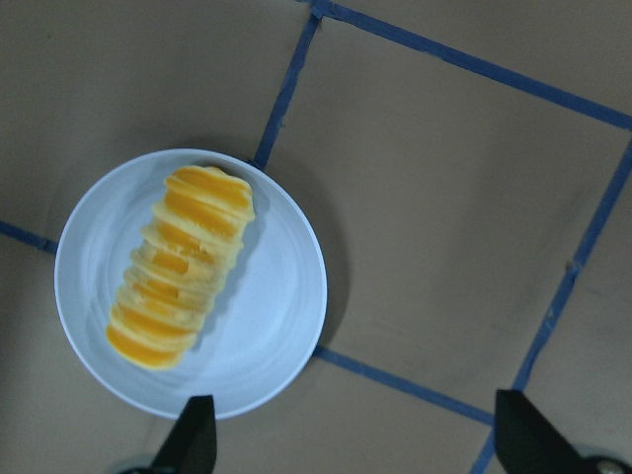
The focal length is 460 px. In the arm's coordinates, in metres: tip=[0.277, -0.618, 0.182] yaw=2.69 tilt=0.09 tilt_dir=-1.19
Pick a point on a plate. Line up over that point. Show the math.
Plate: pixel (258, 340)
Spot straight below the gripper: (351, 301)
Offset right in the picture: about -0.071 m
Offset up in the picture: about -0.029 m
Picture right, in the arm's axes = (cos(yaw), sin(yaw)) = (cos(2.69), sin(2.69)) = (-0.900, 0.436)
Picture up, in the arm's axes = (-sin(yaw), cos(yaw)) = (-0.436, -0.900)
Move = offset right * picture right + offset up * picture up = -0.071 * (-0.900, 0.436) + (-0.029) * (-0.436, -0.900) = (0.077, -0.005) m
Target = tip + move = (0.277, -0.618) + (0.077, -0.005) = (0.354, -0.623) m
Length of the move = sqrt(0.077^2 + (-0.005)^2) = 0.077 m
Lined up before moving (within 0.02 m)? 0.077 >= 0.02, so no
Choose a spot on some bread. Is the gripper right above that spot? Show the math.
Bread: pixel (174, 278)
Spot straight below the gripper: (351, 301)
Offset right in the picture: about -0.116 m
Offset up in the picture: about 0.025 m
Picture right, in the arm's axes = (cos(yaw), sin(yaw)) = (cos(2.69), sin(2.69)) = (-0.900, 0.436)
Picture up, in the arm's axes = (-sin(yaw), cos(yaw)) = (-0.436, -0.900)
Move = offset right * picture right + offset up * picture up = -0.116 * (-0.900, 0.436) + 0.025 * (-0.436, -0.900) = (0.093, -0.073) m
Target = tip + move = (0.277, -0.618) + (0.093, -0.073) = (0.370, -0.691) m
Length of the move = sqrt(0.093^2 + (-0.073)^2) = 0.118 m
Lined up (within 0.02 m)? 0.118 >= 0.02, so no
